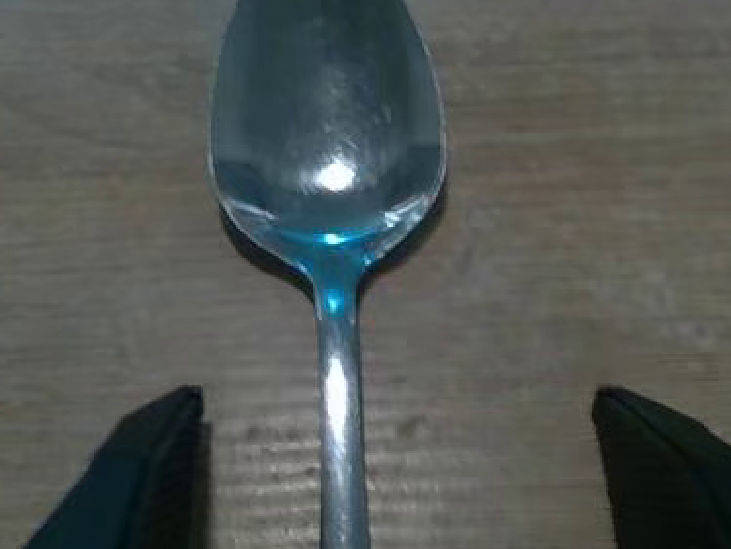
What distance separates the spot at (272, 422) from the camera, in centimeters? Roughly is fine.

Roughly 11 centimeters

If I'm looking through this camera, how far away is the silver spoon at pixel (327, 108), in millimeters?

Roughly 126 millimeters

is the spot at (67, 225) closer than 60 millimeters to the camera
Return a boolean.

False

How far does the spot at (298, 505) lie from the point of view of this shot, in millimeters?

Roughly 103 millimeters

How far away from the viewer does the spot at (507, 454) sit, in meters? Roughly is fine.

Roughly 0.11 meters

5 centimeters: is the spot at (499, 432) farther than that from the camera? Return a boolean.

True

